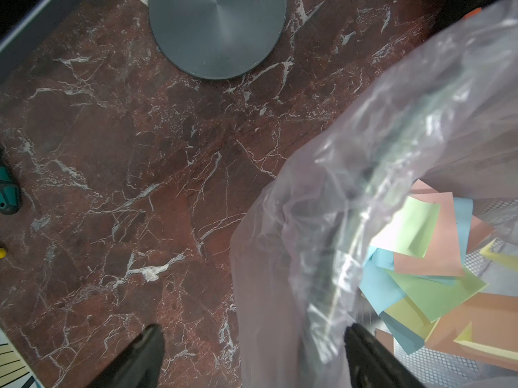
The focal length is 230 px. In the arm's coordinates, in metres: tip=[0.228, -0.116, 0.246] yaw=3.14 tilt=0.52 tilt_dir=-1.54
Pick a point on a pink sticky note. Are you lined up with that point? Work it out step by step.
Pink sticky note: at (441, 261)
Where the gripper would land: (256, 249)
Gap right in the picture ≈ 0.167 m
Gap up in the picture ≈ 0.006 m (as if seen from straight overhead; perspective puts the point's pixel below the landing spot)
Picture right, in the arm's axes = (cos(yaw), sin(yaw)) = (cos(3.14), sin(3.14)) = (-1.000, 0.002)
Picture up, in the arm's axes = (-sin(yaw), cos(yaw)) = (-0.002, -1.000)
Move = gap right × picture right + gap up × picture up = 0.167 × (-1.000, 0.002) + 0.006 × (-0.002, -1.000) = (-0.167, -0.006) m
New position = tip + move = (0.228, -0.116) + (-0.167, -0.006) = (0.061, -0.122) m
Length of the move = √((-0.167)² + (-0.006)²) = 0.167 m
Lined up (within 0.02 m)? 0.167 ≥ 0.02, so no
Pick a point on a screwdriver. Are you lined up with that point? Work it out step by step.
Screwdriver: at (3, 189)
Where the gripper would land: (256, 249)
Gap right in the picture ≈ -0.354 m
Gap up in the picture ≈ 0.082 m
Picture right, in the arm's axes = (cos(yaw), sin(yaw)) = (cos(3.14), sin(3.14)) = (-1.000, 0.002)
Picture up, in the arm's axes = (-sin(yaw), cos(yaw)) = (-0.002, -1.000)
Move = gap right × picture right + gap up × picture up = -0.354 × (-1.000, 0.002) + 0.082 × (-0.002, -1.000) = (0.354, -0.083) m
New position = tip + move = (0.228, -0.116) + (0.354, -0.083) = (0.582, -0.199) m
Length of the move = √(0.354² + (-0.083)²) = 0.364 m
Lined up (within 0.02 m)? 0.364 ≥ 0.02, so no
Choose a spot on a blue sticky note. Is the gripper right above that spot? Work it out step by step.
Blue sticky note: at (382, 291)
Where the gripper would land: (256, 249)
Gap right in the picture ≈ 0.130 m
Gap up in the picture ≈ -0.028 m
Picture right, in the arm's axes = (cos(yaw), sin(yaw)) = (cos(3.14), sin(3.14)) = (-1.000, 0.002)
Picture up, in the arm's axes = (-sin(yaw), cos(yaw)) = (-0.002, -1.000)
Move = gap right × picture right + gap up × picture up = 0.130 × (-1.000, 0.002) + (-0.028) × (-0.002, -1.000) = (-0.130, 0.028) m
New position = tip + move = (0.228, -0.116) + (-0.130, 0.028) = (0.098, -0.088) m
Length of the move = √((-0.130)² + 0.028²) = 0.133 m
Lined up (within 0.02 m)? 0.133 ≥ 0.02, so no
